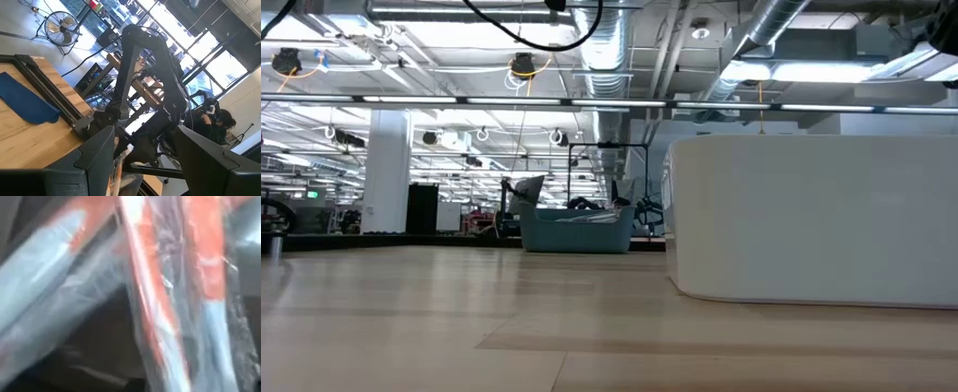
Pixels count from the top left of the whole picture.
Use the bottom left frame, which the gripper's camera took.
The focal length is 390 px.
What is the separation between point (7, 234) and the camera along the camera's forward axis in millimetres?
160

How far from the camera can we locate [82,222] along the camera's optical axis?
0.389 feet

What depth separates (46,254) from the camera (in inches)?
4.53

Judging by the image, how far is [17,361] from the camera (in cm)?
11.6

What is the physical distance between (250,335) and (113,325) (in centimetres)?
5.8

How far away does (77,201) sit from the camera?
4.73 inches

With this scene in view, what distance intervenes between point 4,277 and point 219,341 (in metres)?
0.063

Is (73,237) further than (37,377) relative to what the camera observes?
No

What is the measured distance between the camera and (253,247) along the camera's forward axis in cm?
15.6

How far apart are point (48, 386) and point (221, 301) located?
90 millimetres

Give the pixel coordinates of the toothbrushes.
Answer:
(164, 316)

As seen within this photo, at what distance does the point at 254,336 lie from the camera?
6.20 inches

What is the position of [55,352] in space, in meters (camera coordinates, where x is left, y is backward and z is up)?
(0.031, -0.160, -0.024)

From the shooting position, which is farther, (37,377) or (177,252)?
(37,377)

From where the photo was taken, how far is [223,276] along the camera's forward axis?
10.7 cm

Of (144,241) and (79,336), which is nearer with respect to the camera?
(144,241)

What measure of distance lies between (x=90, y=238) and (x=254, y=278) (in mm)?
74

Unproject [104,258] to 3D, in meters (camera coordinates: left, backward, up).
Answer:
(0.007, -0.120, 0.011)
